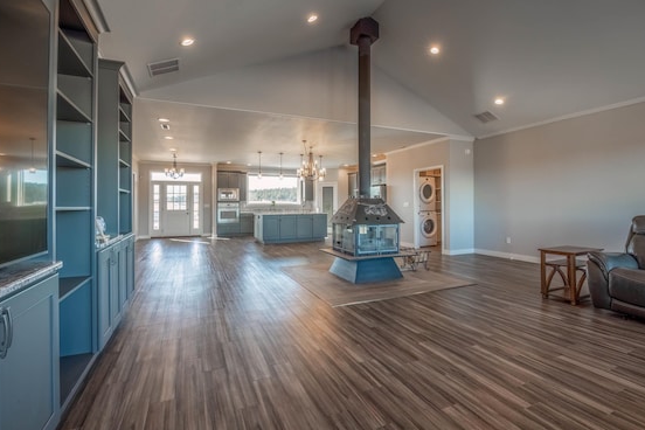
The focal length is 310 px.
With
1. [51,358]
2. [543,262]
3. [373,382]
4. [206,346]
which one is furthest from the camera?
[543,262]

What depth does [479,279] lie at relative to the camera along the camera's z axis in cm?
486

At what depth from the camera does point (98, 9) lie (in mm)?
2220

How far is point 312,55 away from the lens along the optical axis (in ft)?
18.5

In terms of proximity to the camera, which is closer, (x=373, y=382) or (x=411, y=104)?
(x=373, y=382)

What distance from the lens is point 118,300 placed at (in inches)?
117

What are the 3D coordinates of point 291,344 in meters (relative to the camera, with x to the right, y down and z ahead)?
(-0.27, 1.09, 2.70)

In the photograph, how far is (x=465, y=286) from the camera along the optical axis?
4480mm

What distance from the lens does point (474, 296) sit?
13.2 feet

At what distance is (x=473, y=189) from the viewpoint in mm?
7319

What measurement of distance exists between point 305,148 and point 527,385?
719 cm

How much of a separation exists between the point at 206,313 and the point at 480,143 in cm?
675

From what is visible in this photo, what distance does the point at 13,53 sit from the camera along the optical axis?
4.16 feet

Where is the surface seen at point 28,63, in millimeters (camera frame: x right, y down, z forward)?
(-1339, -692, 1372)

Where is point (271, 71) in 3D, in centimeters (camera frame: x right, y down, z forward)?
(-88, -250, 529)

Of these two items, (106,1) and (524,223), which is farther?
(524,223)

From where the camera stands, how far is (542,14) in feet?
12.4

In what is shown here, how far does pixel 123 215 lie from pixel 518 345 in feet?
14.3

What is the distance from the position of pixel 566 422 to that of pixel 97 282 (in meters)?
3.14

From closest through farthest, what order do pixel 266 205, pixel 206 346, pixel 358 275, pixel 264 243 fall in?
pixel 206 346 < pixel 358 275 < pixel 264 243 < pixel 266 205

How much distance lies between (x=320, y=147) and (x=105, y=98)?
5911 mm

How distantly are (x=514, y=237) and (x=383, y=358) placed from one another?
5360mm

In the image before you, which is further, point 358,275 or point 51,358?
point 358,275
